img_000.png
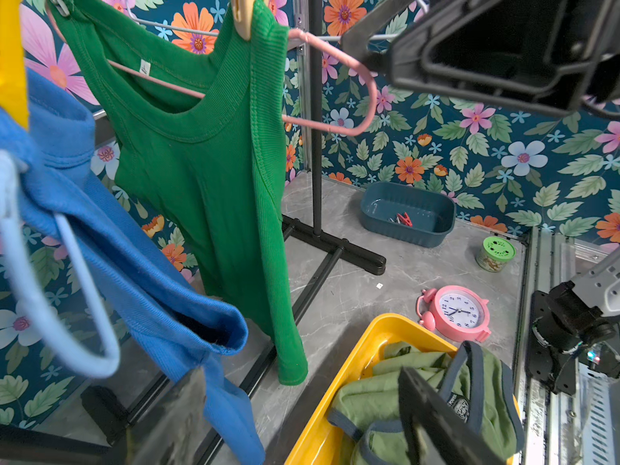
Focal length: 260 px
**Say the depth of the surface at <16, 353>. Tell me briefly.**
It's roughly 42.6 centimeters from the lens.

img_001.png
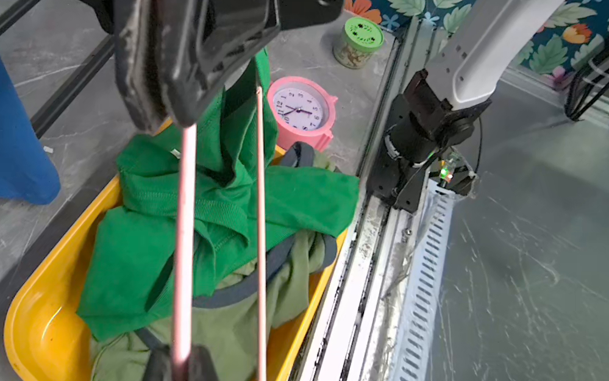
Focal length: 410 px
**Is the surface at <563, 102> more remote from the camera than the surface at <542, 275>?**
yes

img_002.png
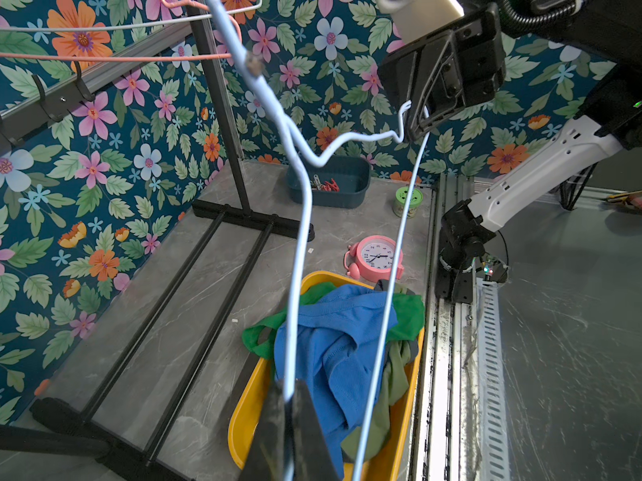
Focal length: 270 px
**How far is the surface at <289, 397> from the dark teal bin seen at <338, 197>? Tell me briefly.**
Around 72.6 centimeters.

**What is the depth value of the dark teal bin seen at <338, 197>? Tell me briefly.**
It's about 78.7 centimeters away.

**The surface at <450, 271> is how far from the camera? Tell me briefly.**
Looks like 64.5 centimeters.

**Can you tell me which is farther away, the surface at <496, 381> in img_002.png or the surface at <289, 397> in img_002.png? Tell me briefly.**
Farther: the surface at <496, 381> in img_002.png

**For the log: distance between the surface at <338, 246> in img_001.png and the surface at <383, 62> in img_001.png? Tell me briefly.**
It comes to 42.2 centimeters.

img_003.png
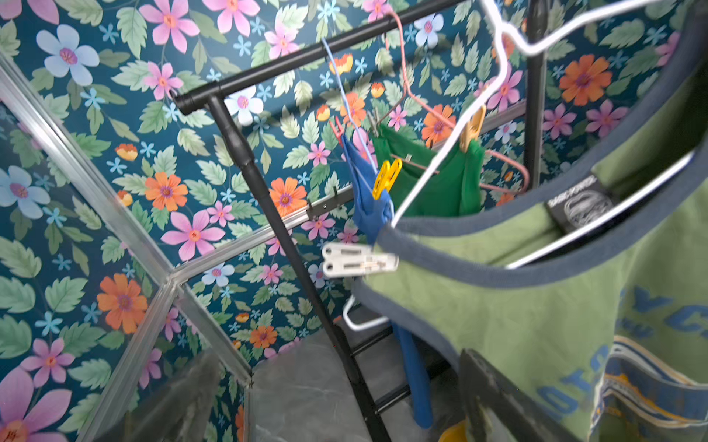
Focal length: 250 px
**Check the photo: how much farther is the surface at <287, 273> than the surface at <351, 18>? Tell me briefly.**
It's 17.0 centimeters deeper.

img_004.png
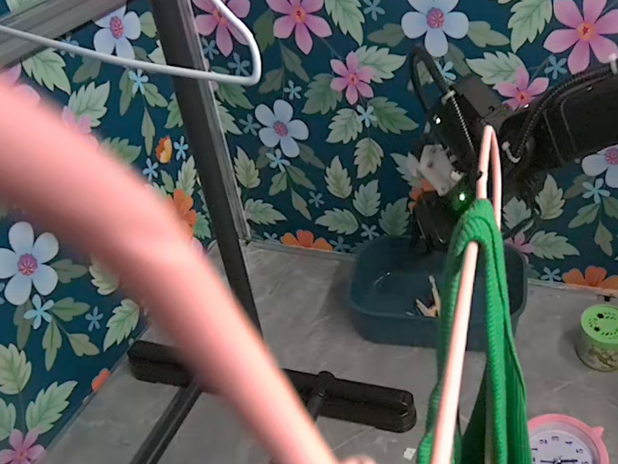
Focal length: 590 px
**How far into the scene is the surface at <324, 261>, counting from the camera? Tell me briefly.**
Somewhere near 100.5 centimeters.

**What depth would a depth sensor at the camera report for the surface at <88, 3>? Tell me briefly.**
About 79.6 centimeters from the camera.

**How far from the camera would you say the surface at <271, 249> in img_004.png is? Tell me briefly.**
105.3 centimeters, roughly.

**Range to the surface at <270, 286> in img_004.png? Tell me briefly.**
Roughly 97.7 centimeters.

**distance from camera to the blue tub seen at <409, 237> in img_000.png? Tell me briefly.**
The depth is 72.8 centimeters.

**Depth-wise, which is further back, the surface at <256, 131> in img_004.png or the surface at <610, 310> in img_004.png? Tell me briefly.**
That would be the surface at <256, 131> in img_004.png.

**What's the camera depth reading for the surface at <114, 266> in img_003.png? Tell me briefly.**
Looks like 51.0 centimeters.

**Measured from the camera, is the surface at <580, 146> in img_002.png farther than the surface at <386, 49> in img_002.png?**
no

